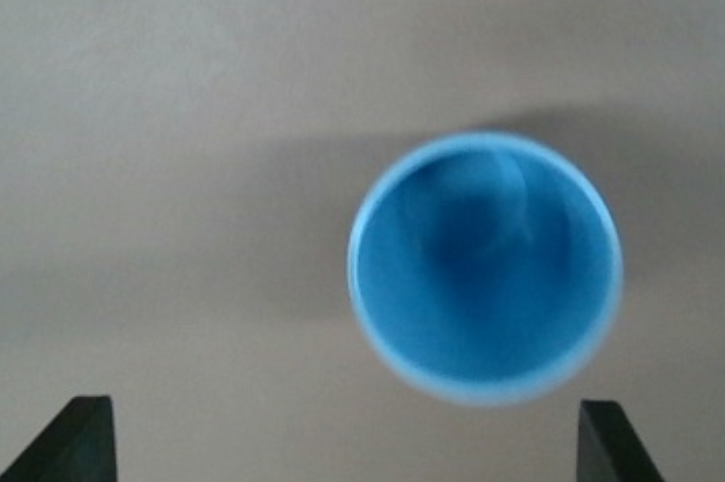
Measured sideways from the fingers, the position of the cup is 4.9 cm to the right.
